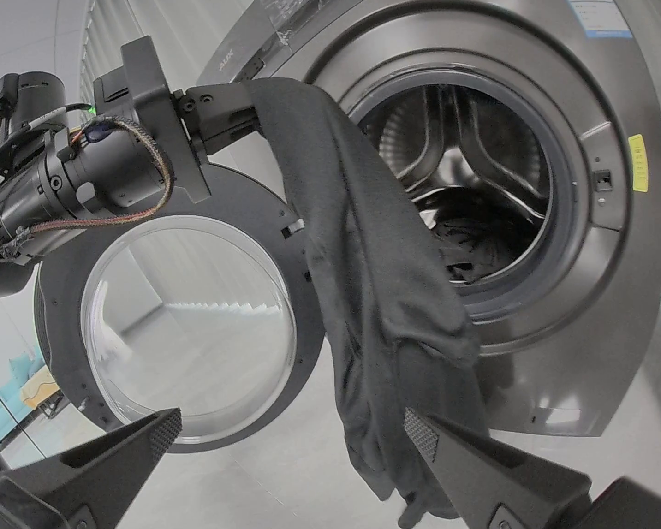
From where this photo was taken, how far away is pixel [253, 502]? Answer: 15.3 inches
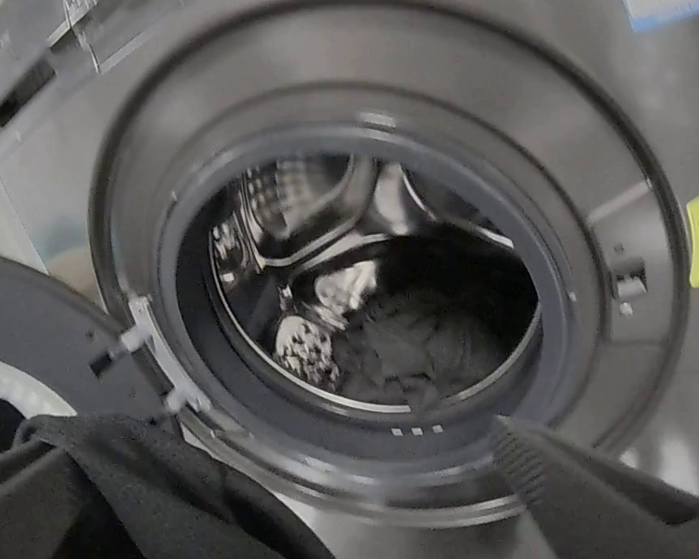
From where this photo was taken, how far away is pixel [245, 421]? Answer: 16.1 inches
